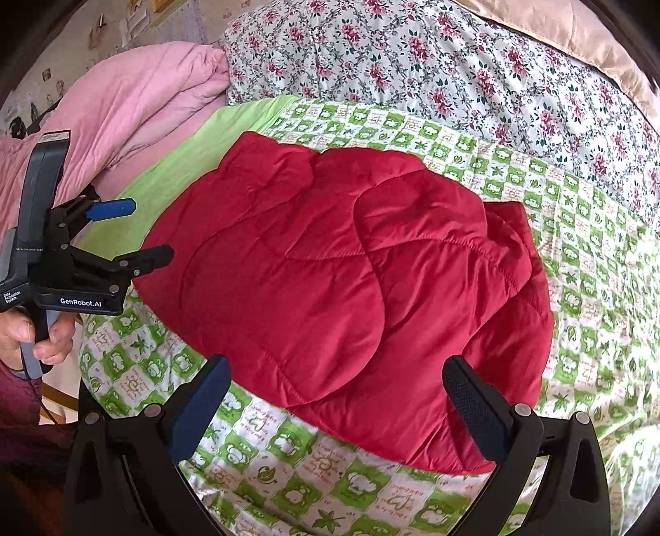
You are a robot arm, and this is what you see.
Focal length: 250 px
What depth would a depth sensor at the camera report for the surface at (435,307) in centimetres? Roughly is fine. Estimated at 17 cm.
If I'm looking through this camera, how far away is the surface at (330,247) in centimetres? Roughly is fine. It's roughly 21 cm from the lens.
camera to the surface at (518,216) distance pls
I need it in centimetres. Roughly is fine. It's 24 cm away.
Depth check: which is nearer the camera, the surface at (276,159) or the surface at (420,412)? Closer: the surface at (420,412)
